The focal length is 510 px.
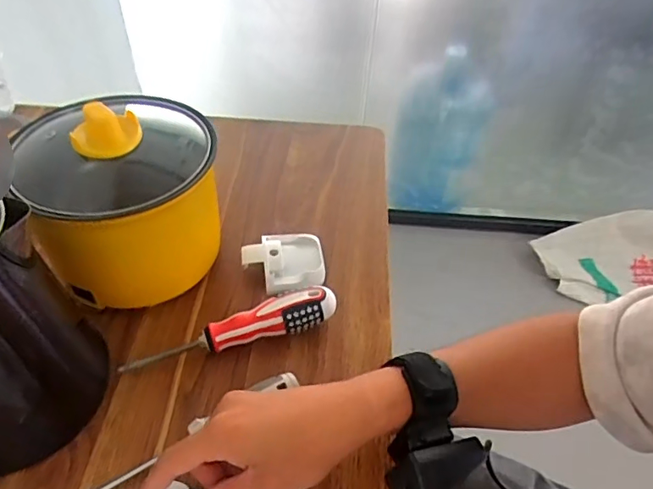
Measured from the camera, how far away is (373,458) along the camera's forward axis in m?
0.365

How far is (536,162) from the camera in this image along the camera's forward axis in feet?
4.846

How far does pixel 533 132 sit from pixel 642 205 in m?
0.538

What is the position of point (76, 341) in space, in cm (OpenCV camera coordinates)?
(-20.0, 7.7, 39.6)

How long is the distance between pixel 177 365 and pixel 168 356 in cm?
1.0

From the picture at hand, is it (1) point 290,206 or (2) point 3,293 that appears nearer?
(2) point 3,293

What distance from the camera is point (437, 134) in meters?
1.504

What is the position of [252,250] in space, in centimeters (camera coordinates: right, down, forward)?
(-7.2, 0.7, 49.4)

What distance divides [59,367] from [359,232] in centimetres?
31.3

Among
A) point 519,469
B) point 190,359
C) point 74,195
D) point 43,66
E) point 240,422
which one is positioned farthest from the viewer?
point 43,66

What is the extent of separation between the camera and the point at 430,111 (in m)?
1.468

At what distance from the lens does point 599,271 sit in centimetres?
151.3

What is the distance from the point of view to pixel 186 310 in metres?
0.473

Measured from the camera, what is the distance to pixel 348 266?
1.674ft

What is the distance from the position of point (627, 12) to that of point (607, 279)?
0.722 m

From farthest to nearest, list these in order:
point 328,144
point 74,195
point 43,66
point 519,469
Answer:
point 43,66
point 328,144
point 519,469
point 74,195

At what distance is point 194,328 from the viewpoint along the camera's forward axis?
0.449 m

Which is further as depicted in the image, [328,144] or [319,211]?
[328,144]

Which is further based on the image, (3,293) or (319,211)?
(319,211)

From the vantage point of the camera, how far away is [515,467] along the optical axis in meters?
0.525

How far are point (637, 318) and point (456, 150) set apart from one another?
3.731ft

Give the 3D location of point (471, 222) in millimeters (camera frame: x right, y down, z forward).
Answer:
(472, -71, 1694)
